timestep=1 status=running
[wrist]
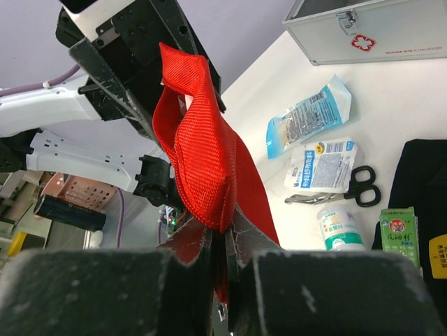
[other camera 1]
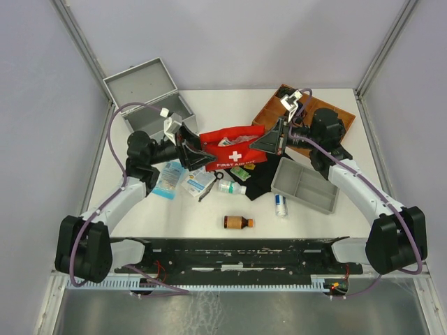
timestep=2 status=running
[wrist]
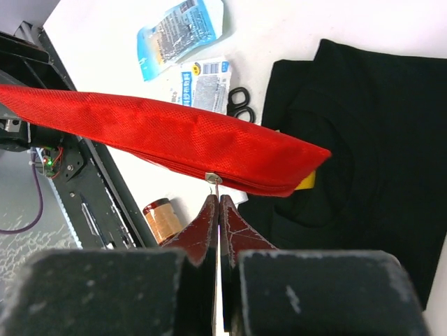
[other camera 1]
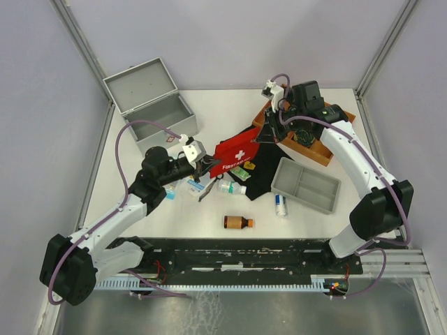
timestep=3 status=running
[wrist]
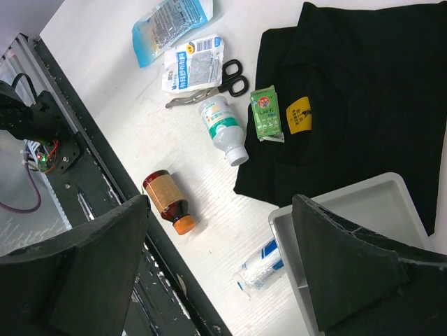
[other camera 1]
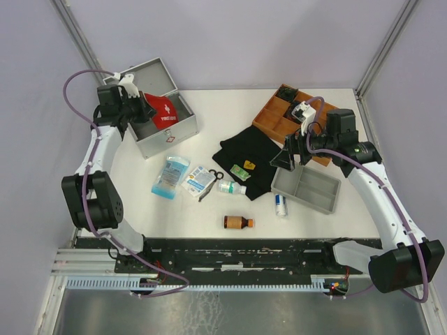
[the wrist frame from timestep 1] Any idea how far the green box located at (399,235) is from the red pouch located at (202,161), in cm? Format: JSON {"estimate_cm": 29}
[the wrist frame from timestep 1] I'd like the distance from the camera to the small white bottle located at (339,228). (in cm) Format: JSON {"estimate_cm": 34}
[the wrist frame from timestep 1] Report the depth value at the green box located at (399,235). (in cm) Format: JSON {"estimate_cm": 29}
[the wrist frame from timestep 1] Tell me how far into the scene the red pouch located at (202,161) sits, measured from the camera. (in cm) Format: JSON {"estimate_cm": 10}
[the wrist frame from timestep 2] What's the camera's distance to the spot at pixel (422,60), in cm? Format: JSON {"estimate_cm": 29}
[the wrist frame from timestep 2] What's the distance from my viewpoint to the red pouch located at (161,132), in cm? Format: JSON {"estimate_cm": 13}
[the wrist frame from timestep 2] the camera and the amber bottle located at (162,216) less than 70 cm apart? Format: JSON {"estimate": true}
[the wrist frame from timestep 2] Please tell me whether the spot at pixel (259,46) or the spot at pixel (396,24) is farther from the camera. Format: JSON {"estimate": "spot at pixel (259,46)"}
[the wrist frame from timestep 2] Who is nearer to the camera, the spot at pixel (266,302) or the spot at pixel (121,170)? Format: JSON {"estimate": "spot at pixel (266,302)"}
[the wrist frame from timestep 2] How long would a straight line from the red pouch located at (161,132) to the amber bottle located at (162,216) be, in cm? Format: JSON {"estimate_cm": 29}
